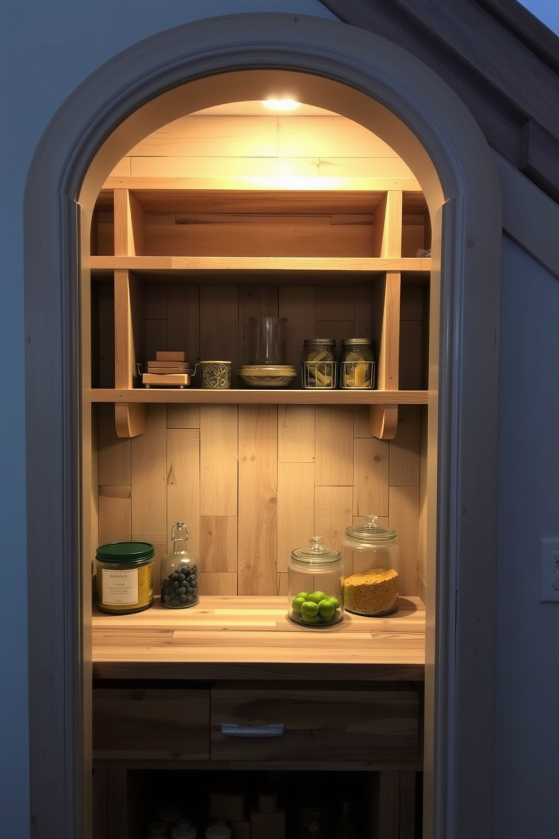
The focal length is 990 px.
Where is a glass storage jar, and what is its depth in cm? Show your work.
Position in the image: (371, 569)
Edge pixels: (369, 515), (372, 617)
Apparent span = √((372 - 369)² + (617 - 515)²) = 102 px
Actual span ≈ 24.4 cm
Distance = focal length × actual span / apparent span = 990 × 24.4 / 102 = 236.8 cm
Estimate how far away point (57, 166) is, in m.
1.66
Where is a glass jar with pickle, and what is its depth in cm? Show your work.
Position in the image: (357, 363)
Edge pixels: (356, 338), (358, 388)
Apparent span = √((358 - 356)² + (388 - 338)²) = 50 px
Actual span ≈ 11.8 cm
Distance = focal length × actual span / apparent span = 990 × 11.8 / 50 = 233.6 cm
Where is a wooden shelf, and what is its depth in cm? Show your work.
Position in the image: (254, 395)
Edge pixels: (84, 395), (426, 398)
Apparent span = √((426 - 84)² + (398 - 395)²) = 342 px
Actual span ≈ 78.0 cm
Distance = focal length × actual span / apparent span = 990 × 78.0 / 342 = 225.8 cm
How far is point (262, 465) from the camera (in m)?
2.49
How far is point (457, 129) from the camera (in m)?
1.65
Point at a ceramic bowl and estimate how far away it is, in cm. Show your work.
Position in the image: (267, 375)
Edge pixels: (239, 375), (296, 375)
Apparent span = 296 - 239 = 57 px
Actual span ≈ 13.3 cm
Distance = focal length × actual span / apparent span = 990 × 13.3 / 57 = 231.0 cm
